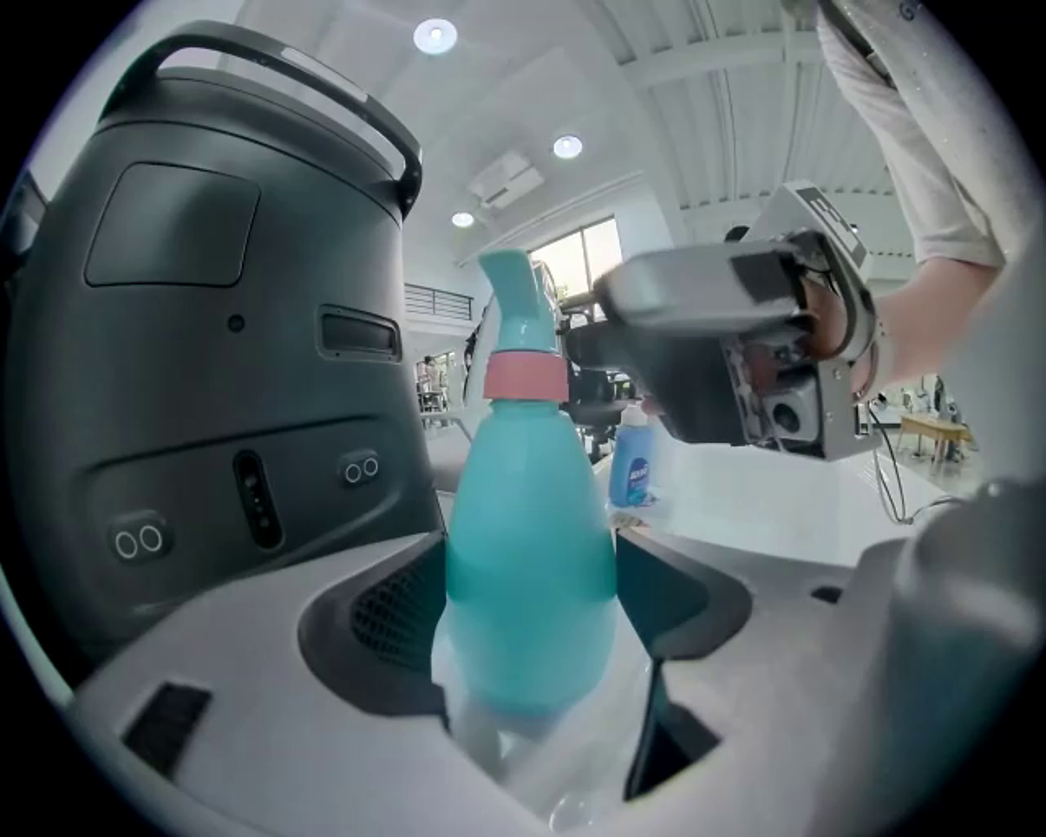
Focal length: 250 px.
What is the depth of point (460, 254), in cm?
585.9
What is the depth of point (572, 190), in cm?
383.5
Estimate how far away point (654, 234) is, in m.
3.58
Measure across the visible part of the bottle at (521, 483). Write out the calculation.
Real span ≈ 4.5 cm
Edges: (458, 483), (595, 483)
Apparent span = 595 - 458 = 137 px
